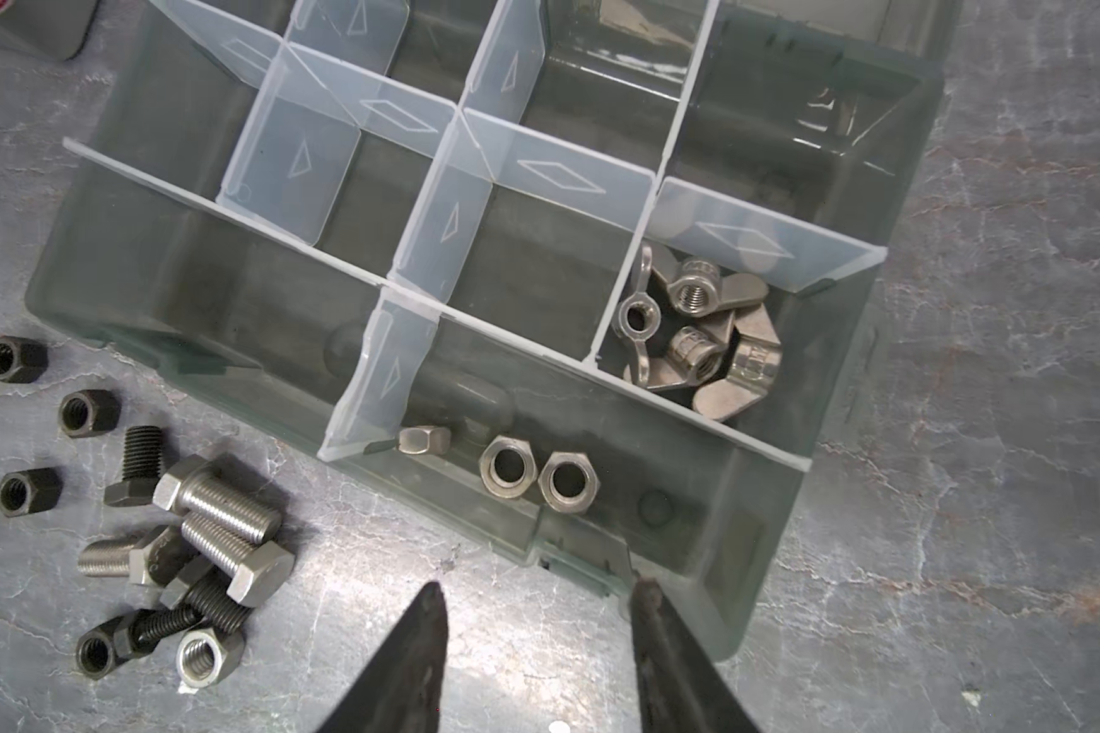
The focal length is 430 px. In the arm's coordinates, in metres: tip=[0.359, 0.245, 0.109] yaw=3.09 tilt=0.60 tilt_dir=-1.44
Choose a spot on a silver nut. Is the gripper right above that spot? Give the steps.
Silver nut: pixel (569, 482)
Going straight down, the gripper lands at: (551, 548)
Error right in the picture ≈ 0.004 m
Error up in the picture ≈ 0.016 m
Picture right, in the arm's axes = (cos(yaw), sin(yaw)) = (cos(3.09), sin(3.09)) = (-0.999, 0.052)
Picture up, in the arm's axes = (-sin(yaw), cos(yaw)) = (-0.052, -0.999)
Move = error right * picture right + error up * picture up = 0.004 * (-0.999, 0.052) + 0.016 * (-0.052, -0.999) = (-0.005, -0.016) m
Target = tip + move = (0.359, 0.245) + (-0.005, -0.016) = (0.354, 0.229) m
Distance to move = sqrt((-0.005)^2 + (-0.016)^2) = 0.017 m
Lined up (within 0.02 m)? 0.017 < 0.02, so yes
